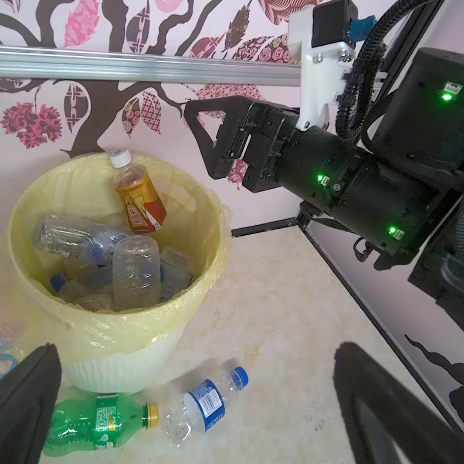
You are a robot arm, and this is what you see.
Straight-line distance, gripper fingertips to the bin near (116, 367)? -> 344 millimeters
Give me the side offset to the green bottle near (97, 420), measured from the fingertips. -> left by 135 millimeters
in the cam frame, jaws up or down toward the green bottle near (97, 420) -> down
